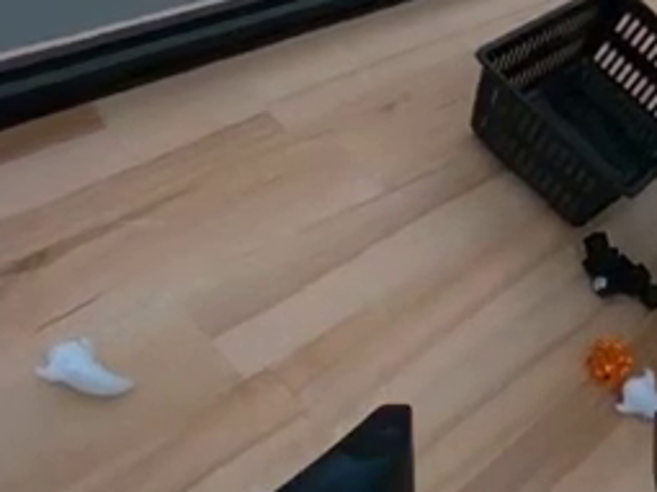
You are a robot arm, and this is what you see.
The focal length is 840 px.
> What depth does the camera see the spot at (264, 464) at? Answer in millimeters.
Maybe 335 millimeters.
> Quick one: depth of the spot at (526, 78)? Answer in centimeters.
49.5 centimeters, roughly.
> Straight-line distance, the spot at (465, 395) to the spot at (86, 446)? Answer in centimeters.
That's roughly 16.0 centimeters.
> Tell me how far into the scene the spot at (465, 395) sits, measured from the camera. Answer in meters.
Depth: 0.376 meters.
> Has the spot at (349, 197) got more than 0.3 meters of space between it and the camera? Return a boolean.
True
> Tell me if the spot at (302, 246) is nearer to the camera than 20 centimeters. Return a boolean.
False
